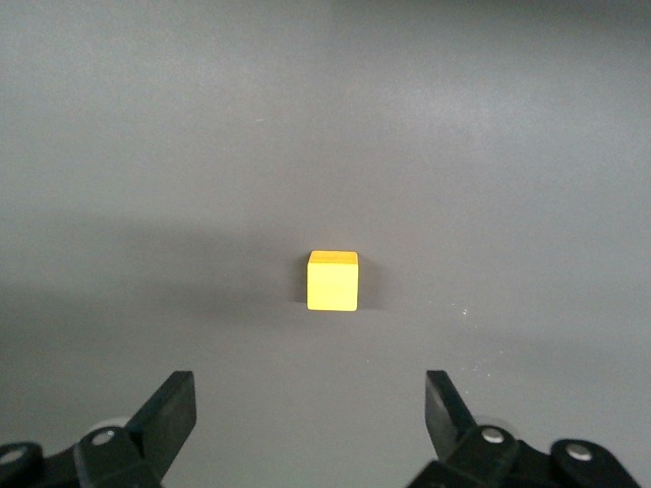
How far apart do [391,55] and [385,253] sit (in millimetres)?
204

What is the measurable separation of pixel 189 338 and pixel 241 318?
6.9 cm

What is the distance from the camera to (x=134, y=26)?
0.39 m

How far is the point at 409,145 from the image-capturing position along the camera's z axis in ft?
1.34

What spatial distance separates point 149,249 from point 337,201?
22.0 cm

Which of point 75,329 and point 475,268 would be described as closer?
point 475,268

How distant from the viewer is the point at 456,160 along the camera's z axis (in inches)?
16.20

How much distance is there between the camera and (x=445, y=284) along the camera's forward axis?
0.45 metres

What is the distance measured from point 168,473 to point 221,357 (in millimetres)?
193

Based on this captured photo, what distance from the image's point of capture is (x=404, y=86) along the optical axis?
0.40 meters

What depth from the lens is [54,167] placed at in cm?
42.4

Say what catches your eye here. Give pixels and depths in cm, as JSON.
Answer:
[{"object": "yellow block", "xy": [333, 281], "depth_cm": 39.9}]

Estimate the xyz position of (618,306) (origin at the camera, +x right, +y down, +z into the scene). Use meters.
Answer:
(0.333, 0.070, 0.447)

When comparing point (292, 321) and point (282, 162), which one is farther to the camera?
point (292, 321)

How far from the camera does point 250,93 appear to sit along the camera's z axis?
0.40 metres

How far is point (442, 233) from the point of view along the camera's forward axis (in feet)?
1.41

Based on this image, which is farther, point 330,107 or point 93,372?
point 93,372

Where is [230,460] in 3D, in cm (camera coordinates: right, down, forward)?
(-12.9, 28.2, 51.3)
